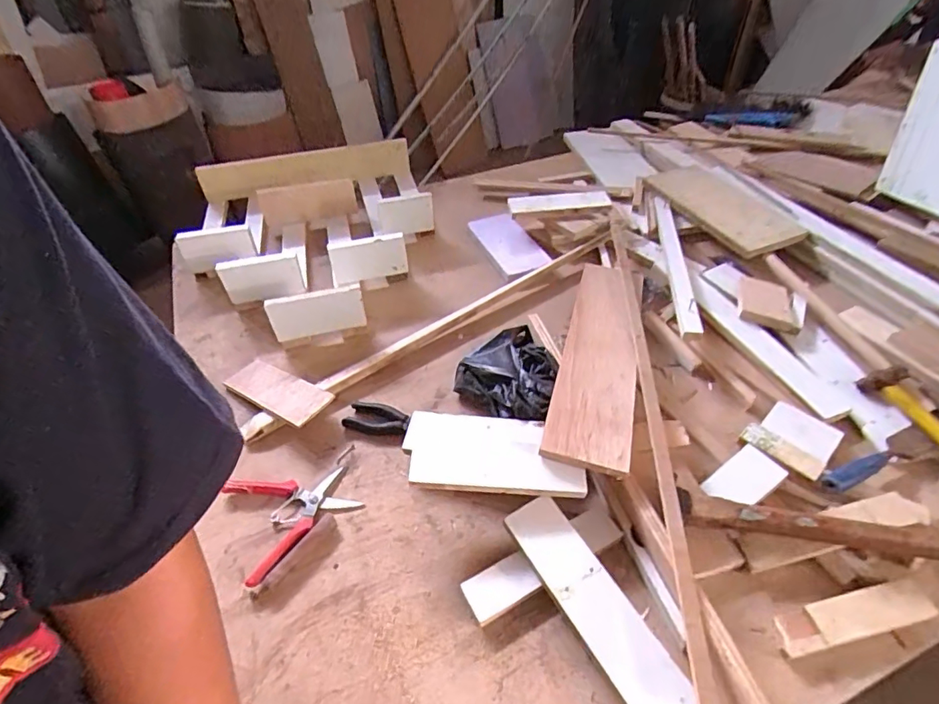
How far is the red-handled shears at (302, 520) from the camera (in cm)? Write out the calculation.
Edge pixels: (225, 493), (346, 464)
True size across the line of sight ≈ 16.4 cm
Size in the image = sqrt((346 - 225)^2 + (493 - 464)^2) = 124 px
Focal length ≈ 520 px
Depth = focal length * true size / size in the image = 520 * 16.4 / 124 = 68.8 cm
